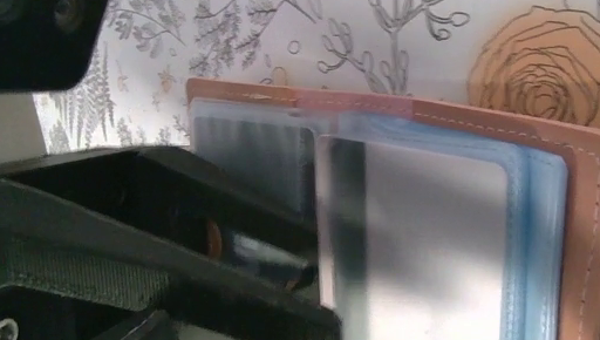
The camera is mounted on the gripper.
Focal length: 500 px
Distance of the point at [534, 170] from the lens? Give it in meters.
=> It's 0.084 meters away.
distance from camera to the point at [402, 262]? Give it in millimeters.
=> 112 millimeters from the camera.
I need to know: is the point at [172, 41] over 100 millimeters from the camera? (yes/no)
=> Yes.
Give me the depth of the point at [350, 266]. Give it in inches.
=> Around 4.9 inches.
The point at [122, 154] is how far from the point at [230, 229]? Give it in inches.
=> Around 1.5 inches.
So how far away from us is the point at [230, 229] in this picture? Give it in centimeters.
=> I'd say 15.1 centimeters.
